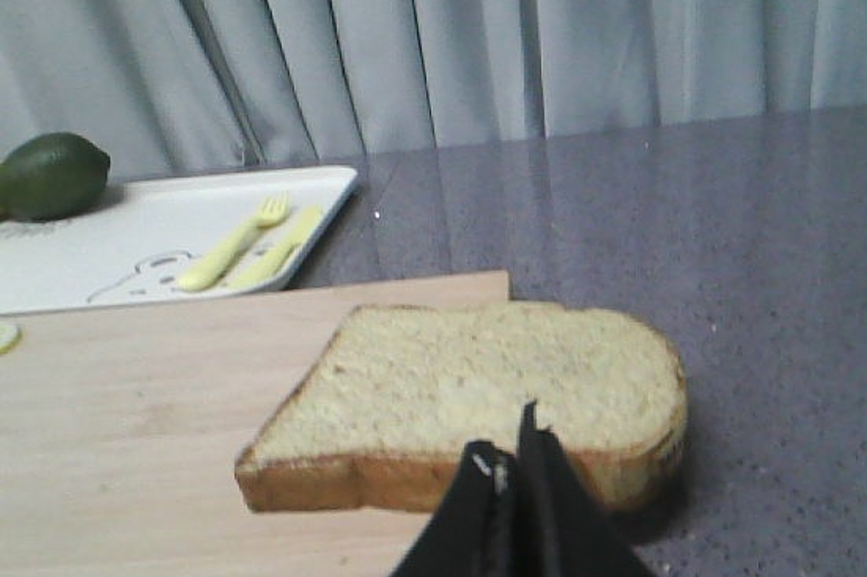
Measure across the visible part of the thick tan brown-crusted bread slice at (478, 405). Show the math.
Actual size ≈ 14.0 cm
Endpoints: (280, 407), (684, 404)
Apparent size = sqrt((684 - 280)^2 + (407 - 404)^2) = 404 px
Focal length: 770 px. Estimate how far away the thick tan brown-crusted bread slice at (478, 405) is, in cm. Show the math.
Depth = focal length * actual size / apparent size = 770 * 14.0 / 404 = 26.7 cm
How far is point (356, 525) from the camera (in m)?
0.243
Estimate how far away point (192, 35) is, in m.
0.716
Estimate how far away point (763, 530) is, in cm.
24.3
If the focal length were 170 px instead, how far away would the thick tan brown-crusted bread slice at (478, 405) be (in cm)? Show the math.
Depth = focal length * actual size / apparent size = 170 * 14.0 / 404 = 5.9 cm
